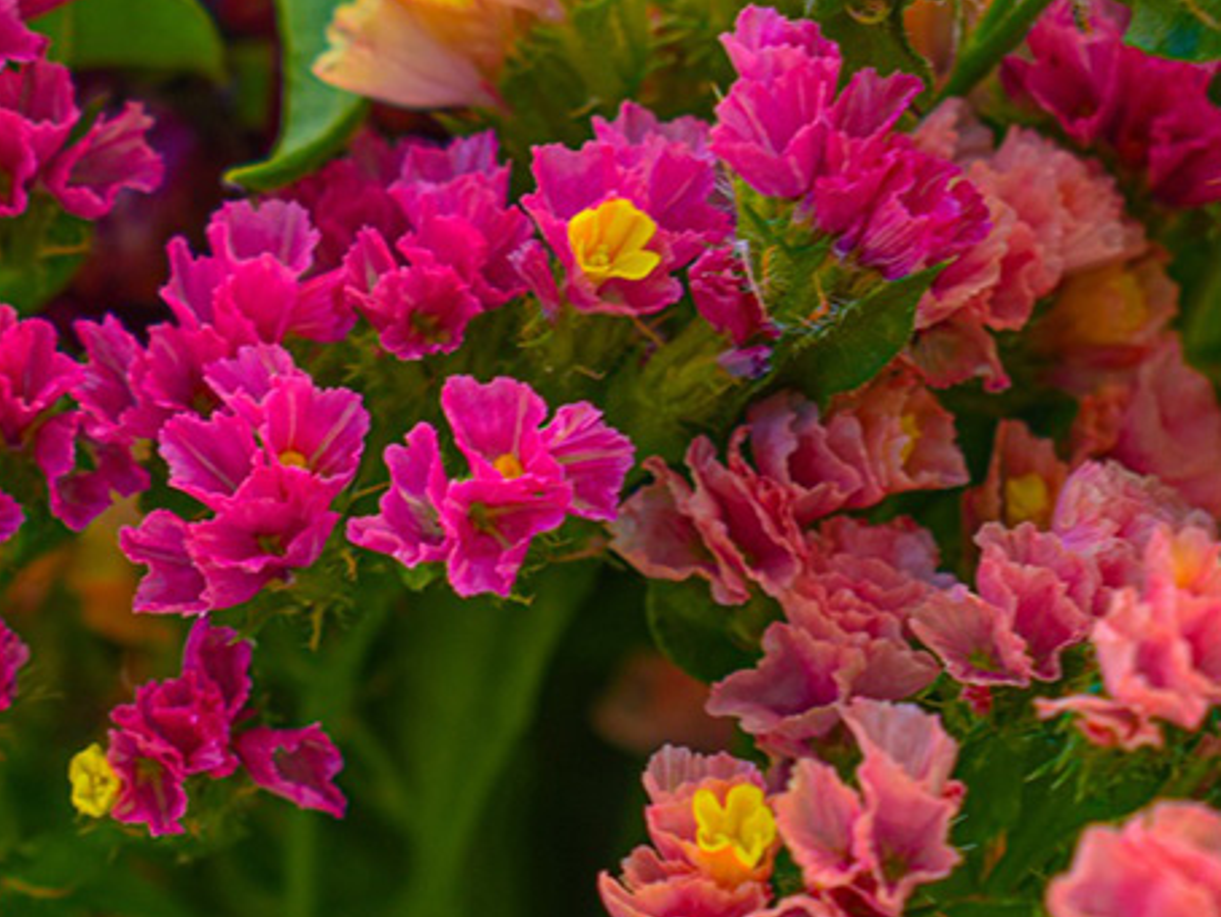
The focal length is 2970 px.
Input: Which has more distance from the camera: the small yellow floret at x=732, y=832 or point x=988, y=84? Answer in JSON.
Output: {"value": "point x=988, y=84"}
Input: how far away is the bright pink bloom at x=797, y=103 from the camera in this shot
I need it in millimetres. Answer in JSON.
Output: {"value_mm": 188}
Input: How far away does point x=568, y=490 sit from the point where this was shot? I need it in millimetres. Answer in JSON.
Output: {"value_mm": 188}
